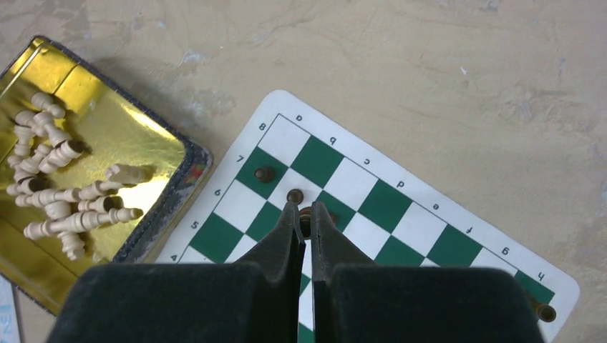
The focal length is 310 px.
### From the camera, how far is point <286, 21>?
(A) 3122 millimeters (B) 654 millimeters (C) 300 millimeters (D) 1429 millimeters
C

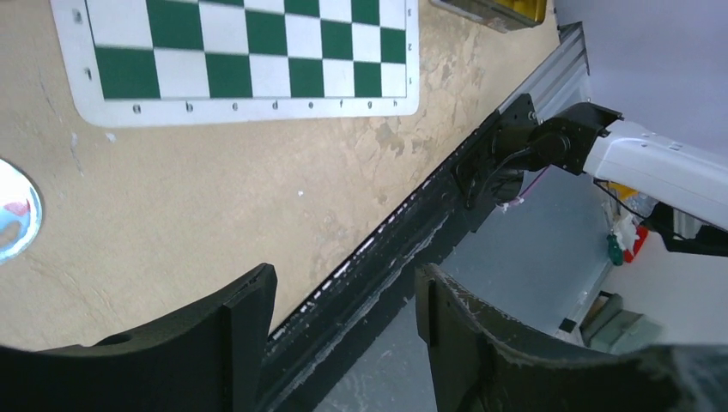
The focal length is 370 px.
### From the camera, how far is point <598, 169>?
(A) 222 millimeters (B) 417 millimeters (C) 62 millimeters (D) 118 millimeters
B

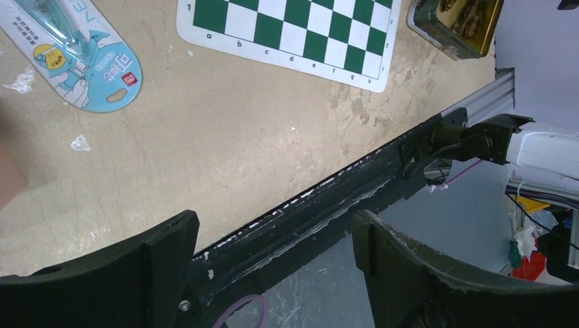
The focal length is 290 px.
### From the camera, how far is point <356, 96>?
(A) 469 millimeters (B) 2651 millimeters (C) 1488 millimeters (D) 835 millimeters
A

